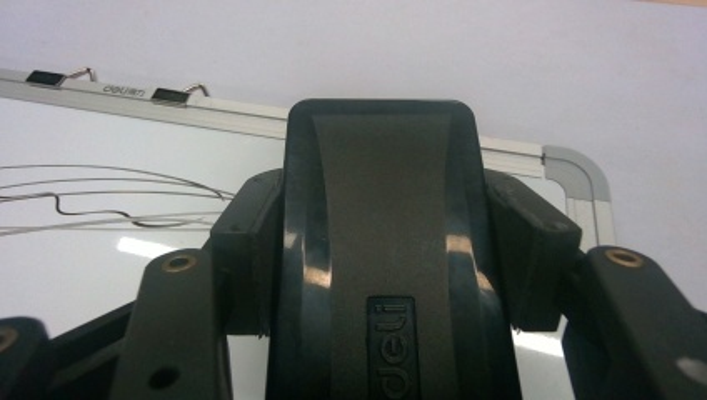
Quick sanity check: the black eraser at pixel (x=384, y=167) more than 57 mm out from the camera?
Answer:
Yes.
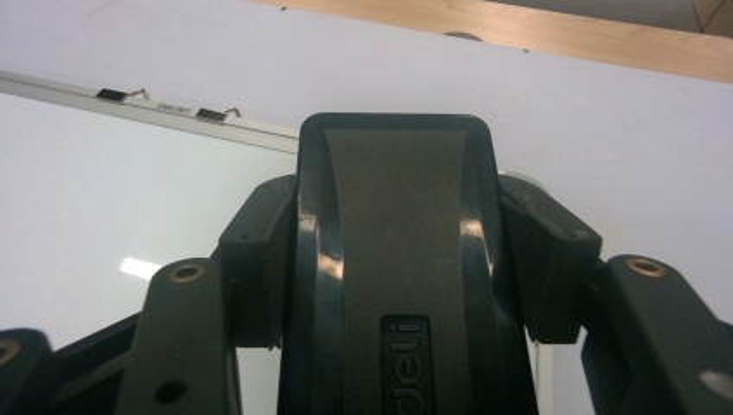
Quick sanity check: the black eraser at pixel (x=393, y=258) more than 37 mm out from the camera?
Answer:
Yes.
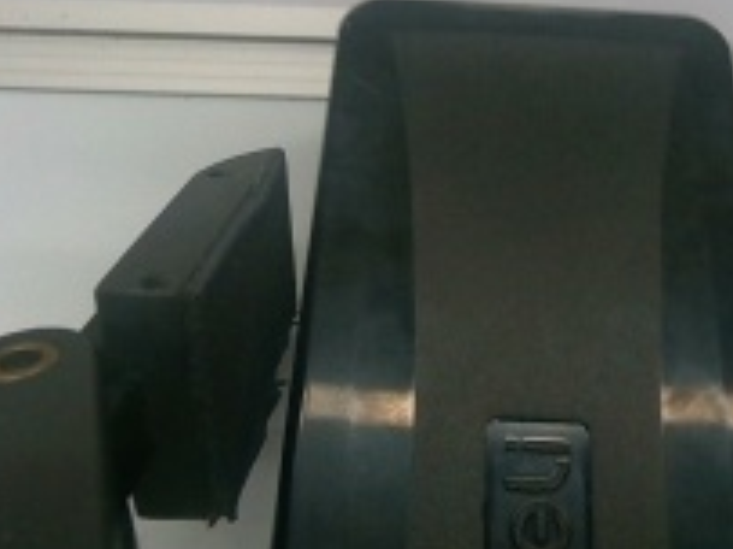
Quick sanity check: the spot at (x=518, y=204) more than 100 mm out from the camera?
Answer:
No.
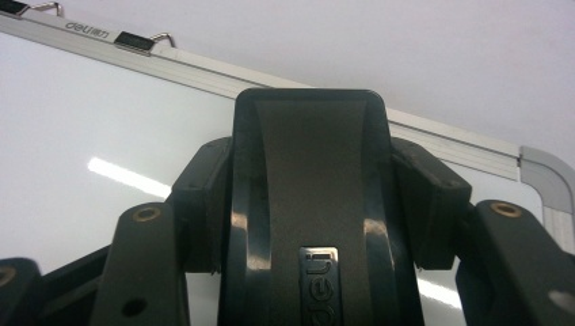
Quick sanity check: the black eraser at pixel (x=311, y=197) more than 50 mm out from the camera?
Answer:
Yes.
